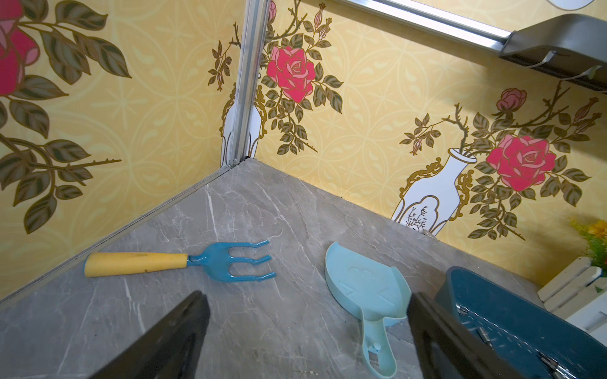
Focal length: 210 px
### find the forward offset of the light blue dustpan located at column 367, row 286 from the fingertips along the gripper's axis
18.2 centimetres.

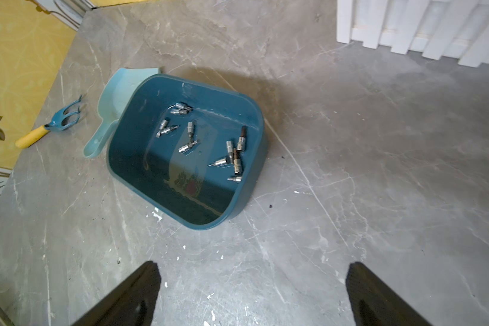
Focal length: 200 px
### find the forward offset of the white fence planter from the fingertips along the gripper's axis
17.5 centimetres.

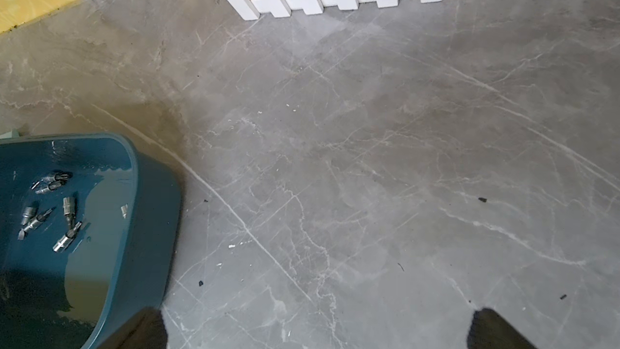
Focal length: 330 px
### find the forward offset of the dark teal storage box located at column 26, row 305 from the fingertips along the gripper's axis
16.3 centimetres.

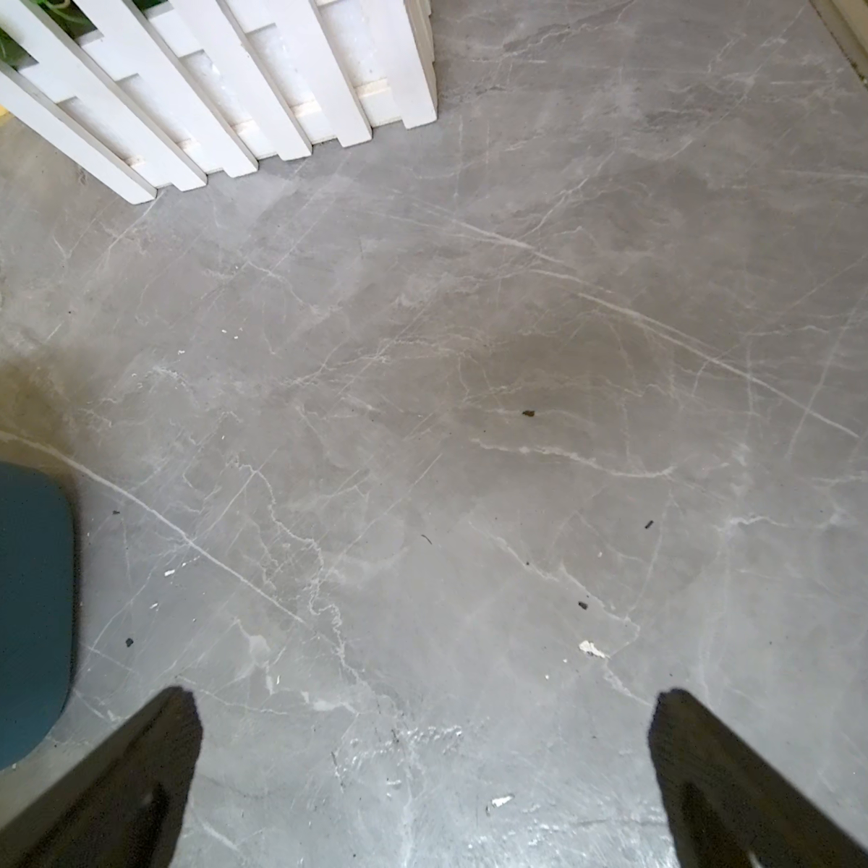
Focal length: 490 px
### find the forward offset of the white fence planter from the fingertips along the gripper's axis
22.4 centimetres.

